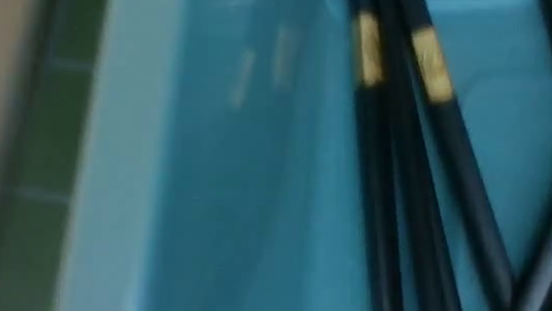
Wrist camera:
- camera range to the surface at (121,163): 0.15 m
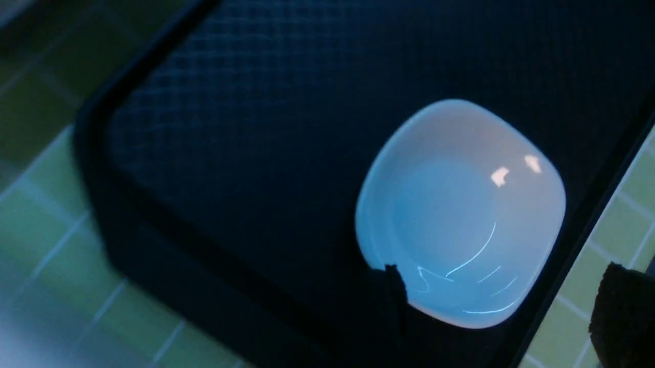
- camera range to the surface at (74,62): 0.28 m
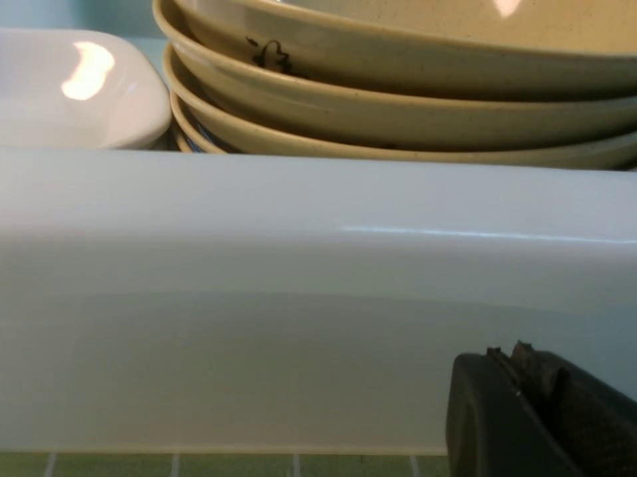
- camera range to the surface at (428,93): 0.18 m
